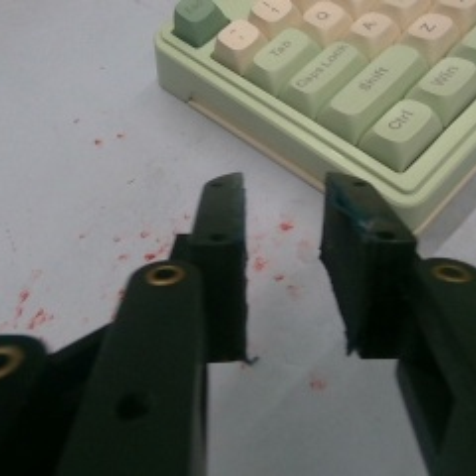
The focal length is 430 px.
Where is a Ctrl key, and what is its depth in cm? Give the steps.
Position in the image: (405, 129)
Opposite edges: (377, 159), (429, 107)
Size in pixels = √((429 - 377)² + (159 - 107)²) = 74 px
True size ≈ 2.3 cm
Depth = focal length · true size / size in pixels = 430 · 2.3 / 74 = 13.4 cm
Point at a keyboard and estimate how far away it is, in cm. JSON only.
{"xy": [377, 90], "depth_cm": 14.4}
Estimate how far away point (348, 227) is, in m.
0.09
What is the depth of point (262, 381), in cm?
13.7
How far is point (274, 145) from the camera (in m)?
0.17
